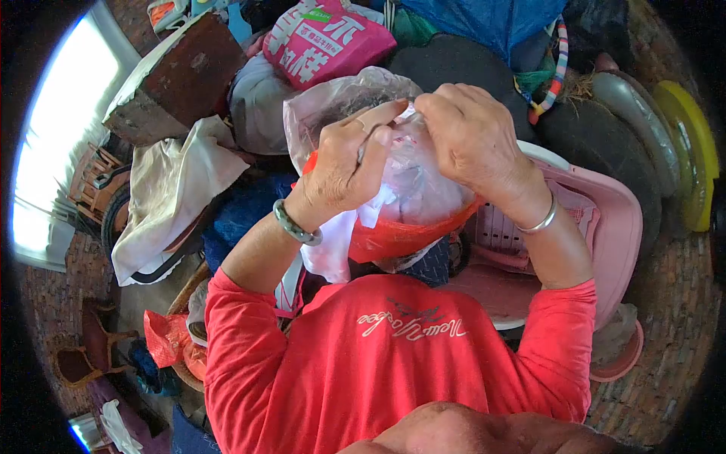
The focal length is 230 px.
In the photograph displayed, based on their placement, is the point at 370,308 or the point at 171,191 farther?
the point at 171,191

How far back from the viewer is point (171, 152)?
55.2 cm

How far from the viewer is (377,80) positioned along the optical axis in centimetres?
47.2

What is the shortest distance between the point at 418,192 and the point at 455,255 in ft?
2.139

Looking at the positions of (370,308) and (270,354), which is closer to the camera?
(270,354)

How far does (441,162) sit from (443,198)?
0.116 metres

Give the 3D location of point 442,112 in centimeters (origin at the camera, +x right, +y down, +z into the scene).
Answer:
(5.2, -9.0, 15.4)

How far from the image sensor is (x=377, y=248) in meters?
0.375

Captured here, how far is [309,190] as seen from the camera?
23.3 cm

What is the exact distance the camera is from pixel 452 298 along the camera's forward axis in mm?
328

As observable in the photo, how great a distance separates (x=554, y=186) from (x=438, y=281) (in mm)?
626

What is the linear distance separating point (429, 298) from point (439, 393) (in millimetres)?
172

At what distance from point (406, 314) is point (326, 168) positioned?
0.209 m

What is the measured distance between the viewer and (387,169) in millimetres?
338

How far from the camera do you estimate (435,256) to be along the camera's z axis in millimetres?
593

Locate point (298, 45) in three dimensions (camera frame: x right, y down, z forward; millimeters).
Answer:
(-255, -637, 582)

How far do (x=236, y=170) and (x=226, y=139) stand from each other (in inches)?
13.48

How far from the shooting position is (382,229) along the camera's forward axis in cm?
33.5

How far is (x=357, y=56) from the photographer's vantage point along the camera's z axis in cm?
60.8

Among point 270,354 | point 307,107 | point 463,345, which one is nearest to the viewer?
point 270,354

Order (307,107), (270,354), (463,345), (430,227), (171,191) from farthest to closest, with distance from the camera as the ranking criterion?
(171,191), (307,107), (430,227), (463,345), (270,354)

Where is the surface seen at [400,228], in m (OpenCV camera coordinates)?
(0.039, -0.005, 0.333)

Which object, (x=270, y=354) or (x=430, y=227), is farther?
(x=430, y=227)
